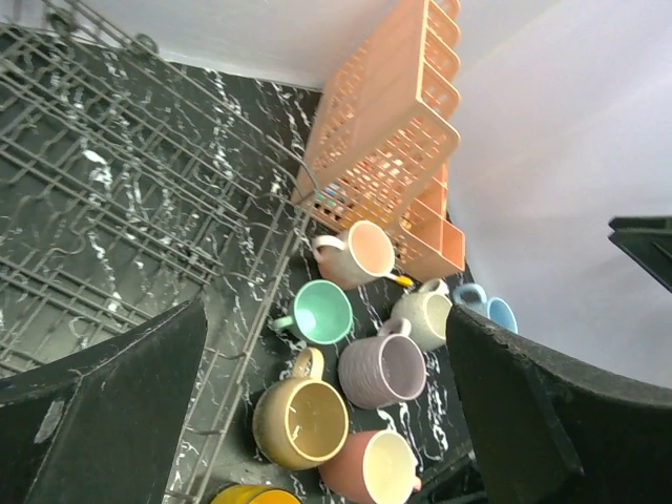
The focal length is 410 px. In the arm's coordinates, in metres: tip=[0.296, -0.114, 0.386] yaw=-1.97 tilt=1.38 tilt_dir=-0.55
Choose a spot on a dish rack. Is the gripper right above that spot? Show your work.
Dish rack: at (127, 210)
Where the gripper would land: (101, 401)
Gap right in the image ≈ -0.020 m, ignoring height (the point only appears right of the landing spot because of the viewpoint)
Gap up in the image ≈ 0.217 m
Image right, in the arm's axes = (cos(yaw), sin(yaw)) = (cos(-1.97), sin(-1.97)) = (-0.389, -0.921)
Image up, in the arm's axes = (-sin(yaw), cos(yaw)) = (0.921, -0.389)
Move = gap right × image right + gap up × image up = -0.020 × (-0.389, -0.921) + 0.217 × (0.921, -0.389) = (0.208, -0.066) m
New position = tip + move = (0.296, -0.114) + (0.208, -0.066) = (0.504, -0.180) m
Distance to move = √(0.208² + (-0.066)²) = 0.218 m
Lined up (within 0.02 m)? 0.218 ≥ 0.02, so no
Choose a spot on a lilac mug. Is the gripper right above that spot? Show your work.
Lilac mug: at (372, 382)
Where the gripper would land: (101, 401)
Gap right in the image ≈ 0.308 m
Gap up in the image ≈ 0.042 m
Image right, in the arm's axes = (cos(yaw), sin(yaw)) = (cos(-1.97), sin(-1.97)) = (-0.389, -0.921)
Image up, in the arm's axes = (-sin(yaw), cos(yaw)) = (0.921, -0.389)
Move = gap right × image right + gap up × image up = 0.308 × (-0.389, -0.921) + 0.042 × (0.921, -0.389) = (-0.081, -0.300) m
New position = tip + move = (0.296, -0.114) + (-0.081, -0.300) = (0.215, -0.414) m
Distance to move = √((-0.081)² + (-0.300)²) = 0.311 m
Lined up (within 0.02 m)? 0.311 ≥ 0.02, so no
